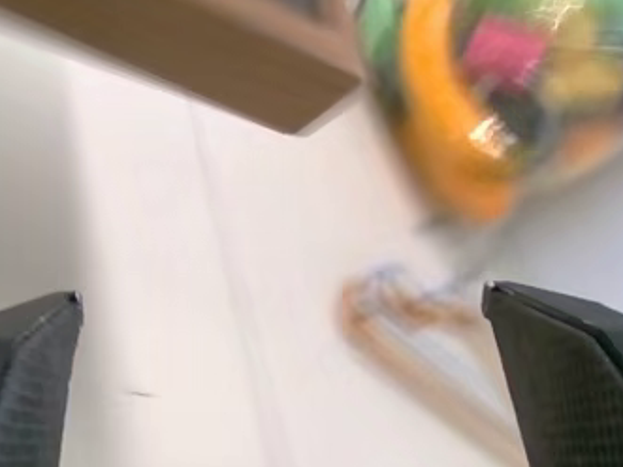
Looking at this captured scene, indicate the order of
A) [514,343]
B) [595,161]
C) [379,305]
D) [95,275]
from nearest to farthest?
[514,343], [95,275], [379,305], [595,161]

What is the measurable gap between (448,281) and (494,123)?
0.110 metres

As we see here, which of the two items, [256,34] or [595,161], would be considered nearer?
[256,34]

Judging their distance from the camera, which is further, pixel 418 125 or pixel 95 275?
pixel 418 125

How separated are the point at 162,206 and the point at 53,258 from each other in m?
0.070

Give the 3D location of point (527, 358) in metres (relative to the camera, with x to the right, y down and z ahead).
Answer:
(0.026, 0.016, 0.096)

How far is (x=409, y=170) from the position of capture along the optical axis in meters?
0.556

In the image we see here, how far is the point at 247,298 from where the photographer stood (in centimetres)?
30.6

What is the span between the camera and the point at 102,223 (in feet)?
0.833

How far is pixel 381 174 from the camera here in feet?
1.679

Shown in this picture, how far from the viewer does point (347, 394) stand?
0.333 metres

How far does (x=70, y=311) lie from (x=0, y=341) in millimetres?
19

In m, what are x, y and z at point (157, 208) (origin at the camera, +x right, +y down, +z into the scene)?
(-0.060, -0.010, 0.286)

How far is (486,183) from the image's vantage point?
53.6 centimetres

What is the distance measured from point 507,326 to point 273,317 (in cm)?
21.9

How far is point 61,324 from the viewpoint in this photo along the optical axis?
0.088 m

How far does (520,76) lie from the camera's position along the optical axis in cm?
50.7

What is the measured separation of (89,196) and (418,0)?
342mm

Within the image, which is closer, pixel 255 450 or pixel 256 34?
pixel 256 34

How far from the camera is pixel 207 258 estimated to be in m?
0.297

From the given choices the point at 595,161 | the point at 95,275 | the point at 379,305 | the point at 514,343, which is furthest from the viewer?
the point at 595,161

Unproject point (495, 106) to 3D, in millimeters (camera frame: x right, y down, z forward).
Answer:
(121, -84, 514)

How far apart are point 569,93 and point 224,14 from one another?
42.9 cm
